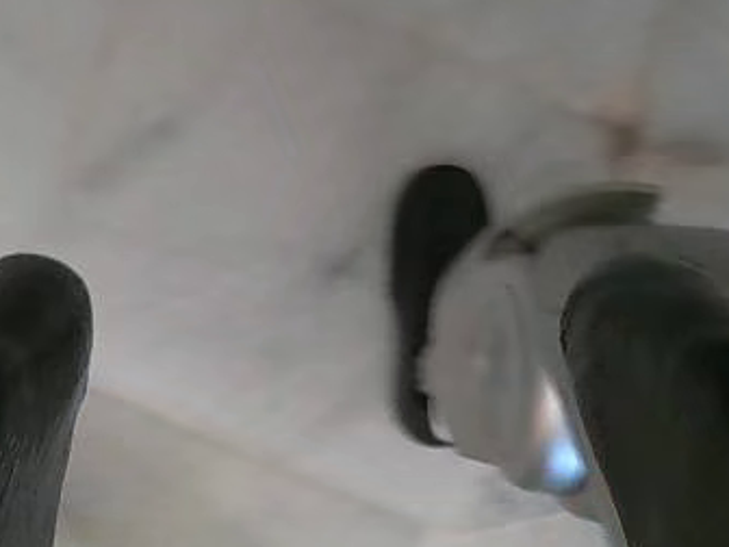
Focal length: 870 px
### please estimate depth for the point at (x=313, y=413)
0.624 m

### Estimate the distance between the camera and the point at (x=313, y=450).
0.627 m

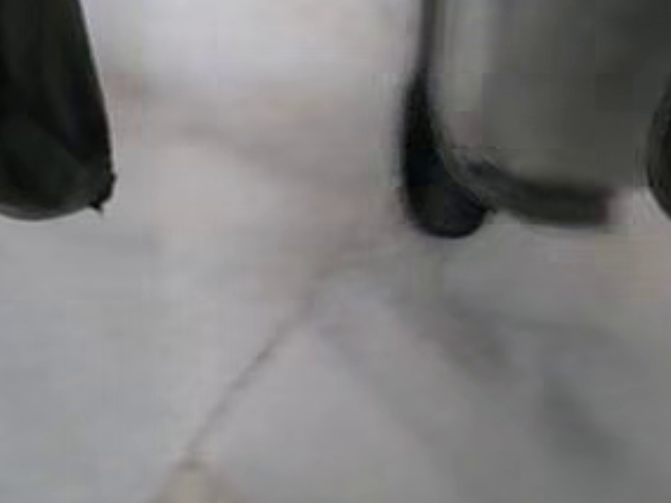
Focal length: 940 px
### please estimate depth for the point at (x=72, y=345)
0.596 m

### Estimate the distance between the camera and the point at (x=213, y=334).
0.596 m

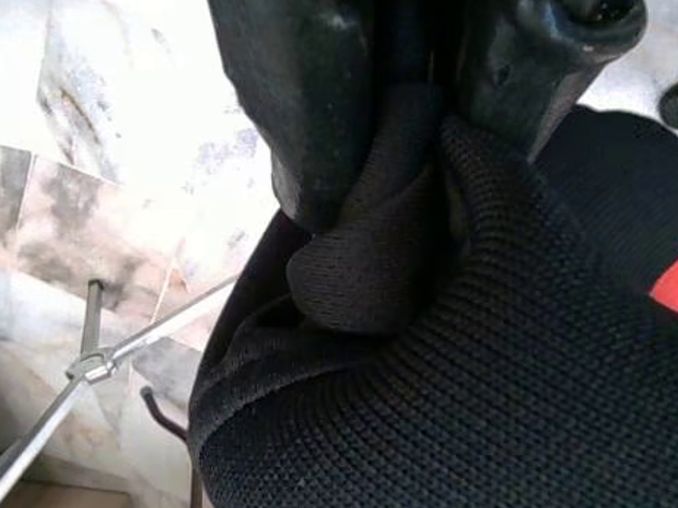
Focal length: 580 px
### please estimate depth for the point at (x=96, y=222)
1.106 m

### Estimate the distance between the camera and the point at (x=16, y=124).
1.056 m

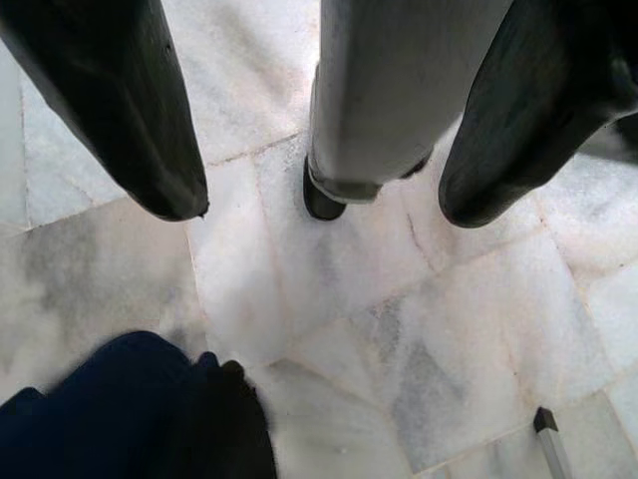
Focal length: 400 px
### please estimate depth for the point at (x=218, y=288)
0.587 m

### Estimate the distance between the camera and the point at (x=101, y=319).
0.577 m

